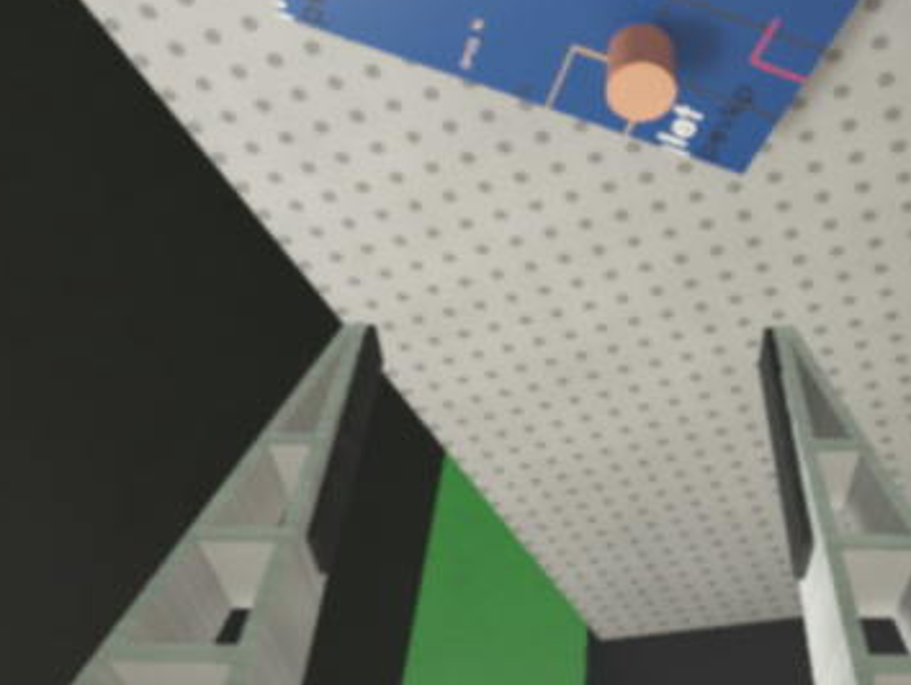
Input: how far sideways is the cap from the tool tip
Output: right: 1.8 cm
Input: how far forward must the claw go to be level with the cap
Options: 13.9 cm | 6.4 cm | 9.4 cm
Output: 13.9 cm
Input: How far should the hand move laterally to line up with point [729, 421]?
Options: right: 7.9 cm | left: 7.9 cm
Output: right: 7.9 cm
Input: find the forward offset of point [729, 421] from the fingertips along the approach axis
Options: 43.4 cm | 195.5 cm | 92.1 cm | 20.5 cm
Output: 20.5 cm
